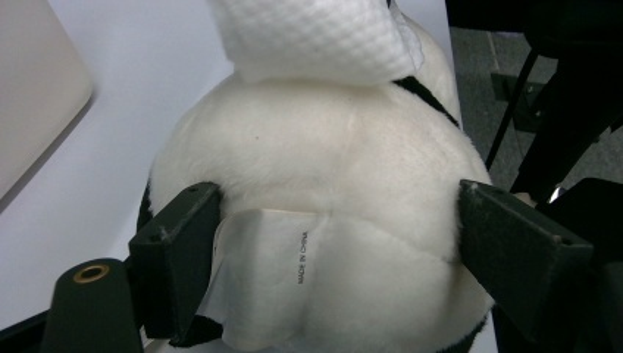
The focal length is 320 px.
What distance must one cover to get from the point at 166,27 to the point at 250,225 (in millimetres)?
340

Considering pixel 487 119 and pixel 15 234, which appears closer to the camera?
pixel 15 234

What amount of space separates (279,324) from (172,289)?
0.031m

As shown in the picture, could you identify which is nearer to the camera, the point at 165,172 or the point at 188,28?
the point at 165,172

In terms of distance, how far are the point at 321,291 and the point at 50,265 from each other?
0.660ft

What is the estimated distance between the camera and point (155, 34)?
0.333m

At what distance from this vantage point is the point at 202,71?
0.303 meters

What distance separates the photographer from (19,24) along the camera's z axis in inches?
7.96

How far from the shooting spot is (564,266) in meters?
0.059

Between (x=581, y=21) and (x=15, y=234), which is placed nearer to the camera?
(x=15, y=234)

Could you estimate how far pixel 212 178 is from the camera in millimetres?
94

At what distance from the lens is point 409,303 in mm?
83

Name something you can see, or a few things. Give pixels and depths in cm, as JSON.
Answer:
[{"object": "sewn-in label", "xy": [294, 287], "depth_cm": 8.4}]

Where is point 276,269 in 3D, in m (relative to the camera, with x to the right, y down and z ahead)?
(-0.009, 0.024, 0.084)

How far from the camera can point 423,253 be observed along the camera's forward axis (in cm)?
8.4

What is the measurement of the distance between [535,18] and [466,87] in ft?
3.625

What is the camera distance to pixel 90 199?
0.224 metres

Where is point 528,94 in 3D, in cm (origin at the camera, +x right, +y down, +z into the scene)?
(88.5, -33.5, 129.5)
